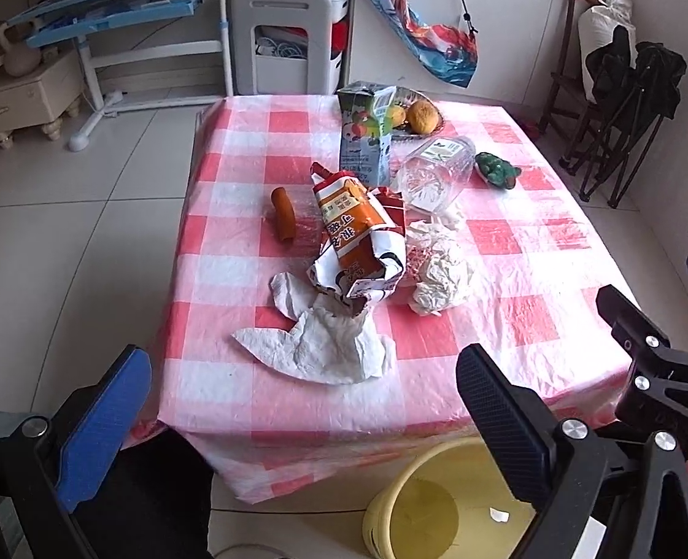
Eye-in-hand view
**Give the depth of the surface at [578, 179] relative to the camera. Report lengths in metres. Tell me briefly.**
Relative to the camera, the surface at [578, 179] sits at a depth of 1.252 m.

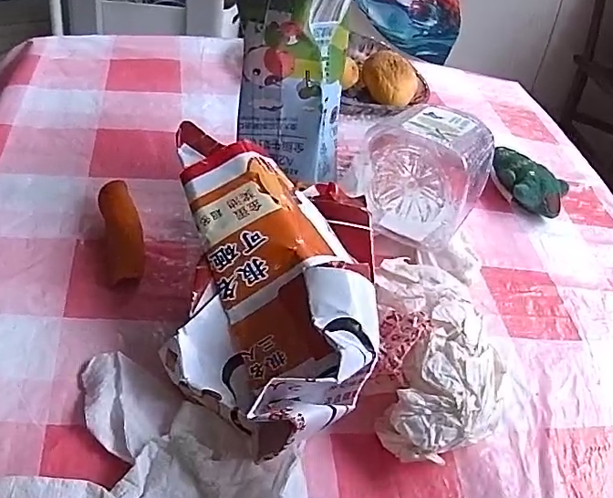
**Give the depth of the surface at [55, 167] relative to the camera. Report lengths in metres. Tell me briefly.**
Relative to the camera, the surface at [55, 167] sits at a depth of 0.308 m.

